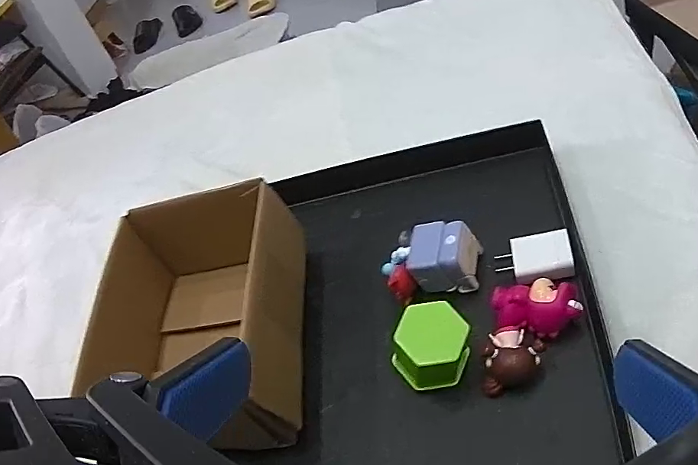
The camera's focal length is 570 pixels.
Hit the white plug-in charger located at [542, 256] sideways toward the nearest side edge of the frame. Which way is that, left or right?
right
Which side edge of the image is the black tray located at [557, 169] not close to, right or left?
left
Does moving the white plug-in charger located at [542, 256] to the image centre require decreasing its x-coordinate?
yes
